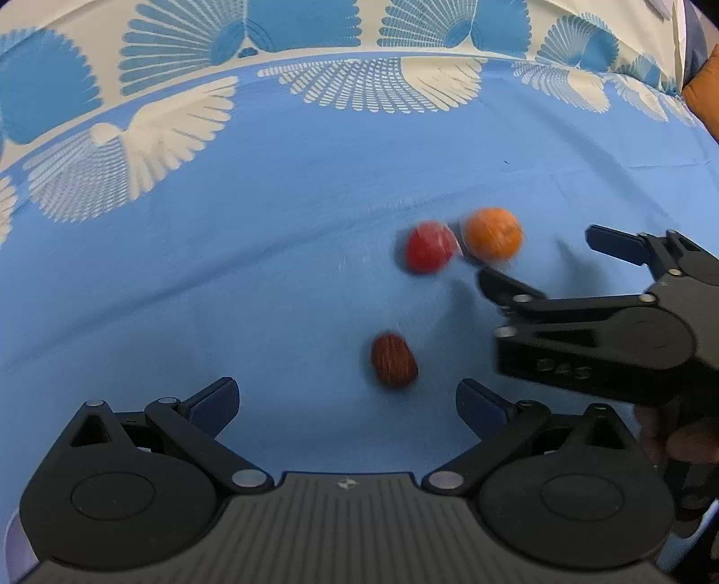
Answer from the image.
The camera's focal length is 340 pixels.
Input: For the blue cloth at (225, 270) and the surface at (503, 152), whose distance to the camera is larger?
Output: the surface at (503, 152)
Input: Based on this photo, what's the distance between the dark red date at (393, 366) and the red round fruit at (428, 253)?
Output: 0.070 m
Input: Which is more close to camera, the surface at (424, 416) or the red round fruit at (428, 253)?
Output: the surface at (424, 416)
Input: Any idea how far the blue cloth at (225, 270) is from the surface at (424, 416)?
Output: 0.147 m
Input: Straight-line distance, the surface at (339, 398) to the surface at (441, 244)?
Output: 0.105 m
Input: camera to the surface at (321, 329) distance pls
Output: 0.186 m
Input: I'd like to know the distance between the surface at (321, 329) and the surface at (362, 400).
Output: 0.046 m
